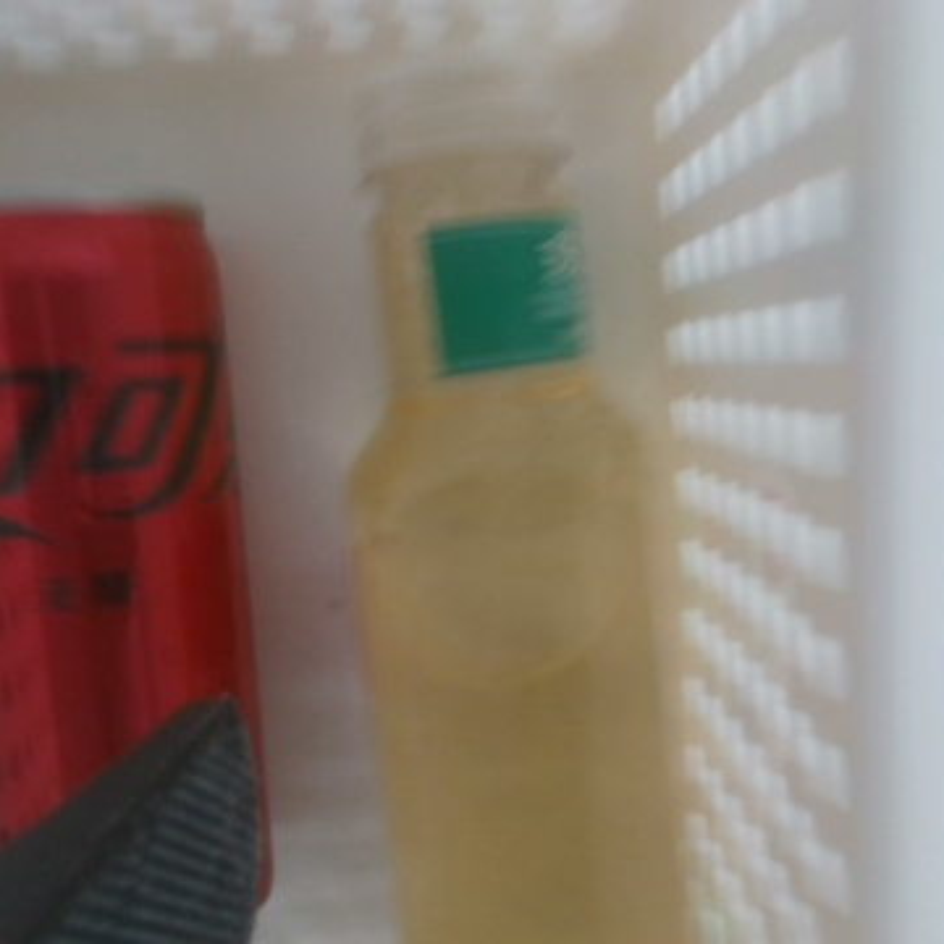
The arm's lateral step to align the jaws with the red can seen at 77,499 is 9.1 centimetres to the left.
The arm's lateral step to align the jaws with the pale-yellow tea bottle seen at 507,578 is 1.8 centimetres to the left.
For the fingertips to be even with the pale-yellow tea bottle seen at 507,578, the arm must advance 8.7 centimetres.
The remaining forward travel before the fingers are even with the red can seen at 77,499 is 8.8 centimetres.
